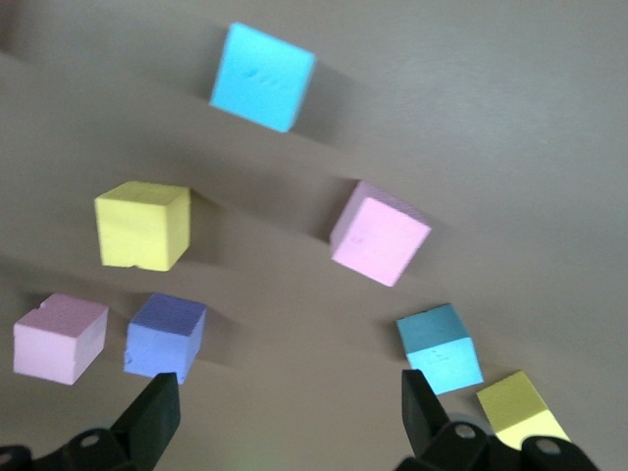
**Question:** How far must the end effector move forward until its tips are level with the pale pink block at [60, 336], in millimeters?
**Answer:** approximately 199 mm

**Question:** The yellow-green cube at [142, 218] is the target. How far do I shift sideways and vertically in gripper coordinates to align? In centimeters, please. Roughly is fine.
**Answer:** 13 cm left, 6 cm up

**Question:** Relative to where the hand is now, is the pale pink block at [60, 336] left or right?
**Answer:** left

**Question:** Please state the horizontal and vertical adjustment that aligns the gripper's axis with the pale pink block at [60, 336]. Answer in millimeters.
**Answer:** 236 mm left, 60 mm down

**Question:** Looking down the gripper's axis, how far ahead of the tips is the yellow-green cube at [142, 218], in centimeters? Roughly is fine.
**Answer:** approximately 16 cm

